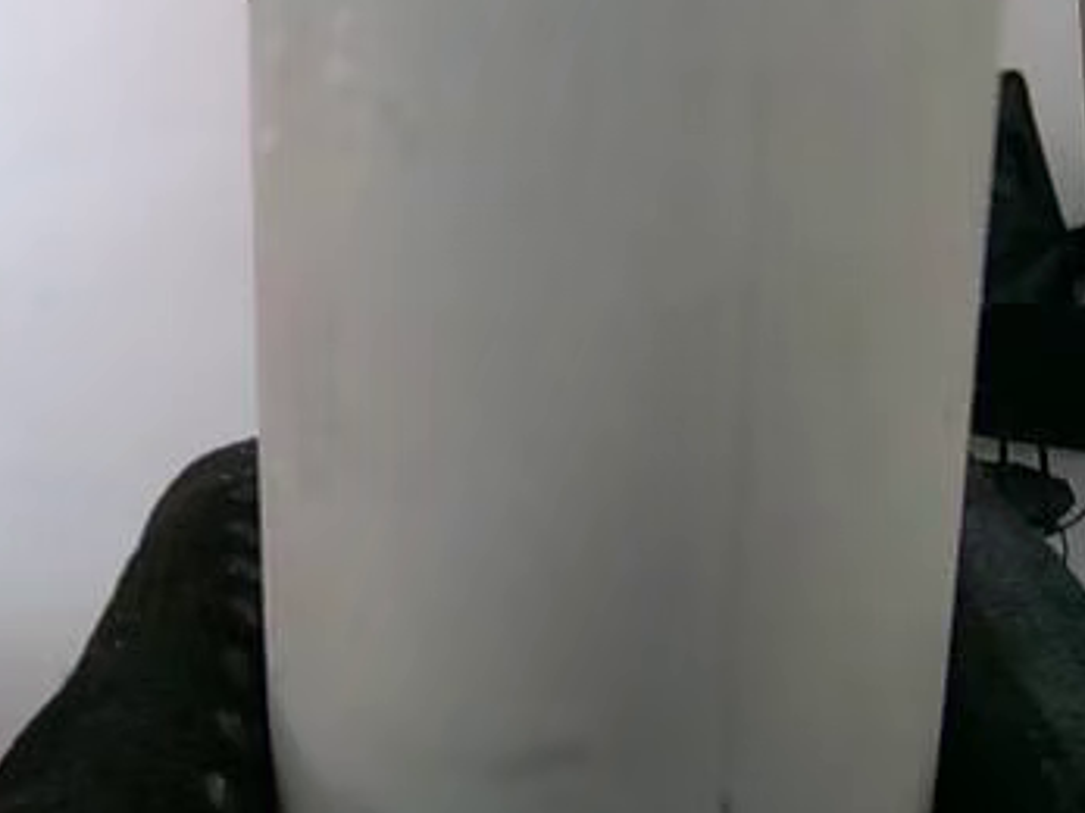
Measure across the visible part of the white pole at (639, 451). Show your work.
True size ≈ 3.3 cm
Edge pixels: (264, 451), (961, 451)
Size in pixels = 961 - 264 = 697 px
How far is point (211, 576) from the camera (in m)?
0.07
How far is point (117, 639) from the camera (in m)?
0.07
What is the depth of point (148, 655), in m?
0.07
